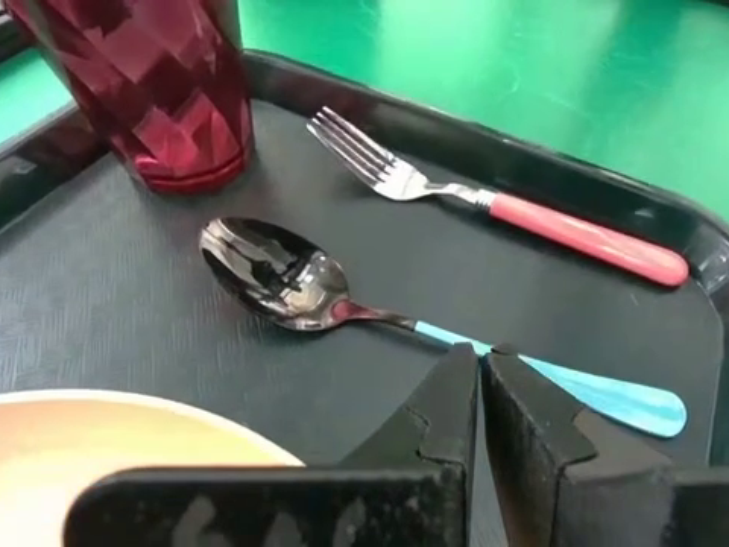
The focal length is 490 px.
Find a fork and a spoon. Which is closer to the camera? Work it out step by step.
Fork: at (374, 164), depth ≈ 27.0 cm
Spoon: at (280, 274), depth ≈ 20.1 cm
Compare the depths: 20.1 < 27.0
Closer to the camera: spoon
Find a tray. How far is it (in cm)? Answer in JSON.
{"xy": [87, 304], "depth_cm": 21.6}
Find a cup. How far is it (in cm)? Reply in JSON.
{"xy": [142, 55], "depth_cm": 20.5}
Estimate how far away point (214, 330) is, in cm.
21.1
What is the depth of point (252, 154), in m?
0.279
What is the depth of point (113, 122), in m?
0.228
